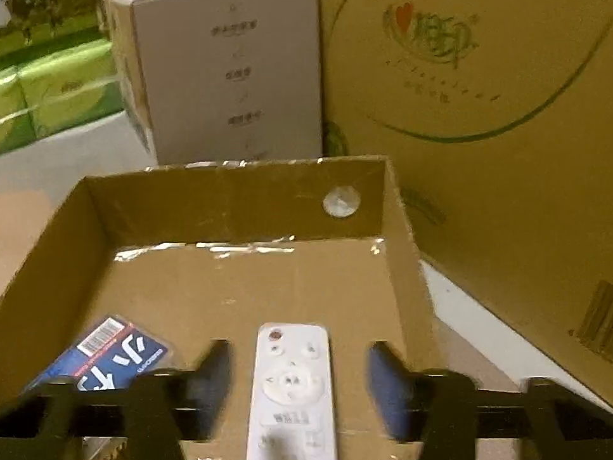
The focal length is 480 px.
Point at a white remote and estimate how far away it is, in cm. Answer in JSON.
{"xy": [292, 430], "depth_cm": 20.1}
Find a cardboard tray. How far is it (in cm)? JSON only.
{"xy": [200, 255], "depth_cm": 32.8}
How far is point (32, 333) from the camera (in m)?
0.230
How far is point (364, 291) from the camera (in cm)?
29.1
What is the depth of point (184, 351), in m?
0.261
